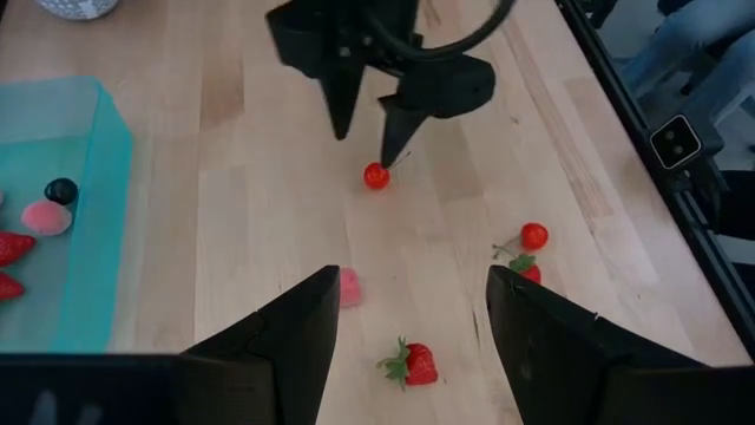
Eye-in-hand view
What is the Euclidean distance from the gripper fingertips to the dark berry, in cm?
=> 39.6cm.
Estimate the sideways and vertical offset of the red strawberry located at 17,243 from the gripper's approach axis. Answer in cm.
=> 32.8cm to the left; 7.9cm down.
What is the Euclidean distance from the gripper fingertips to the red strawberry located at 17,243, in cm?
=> 39.4cm.
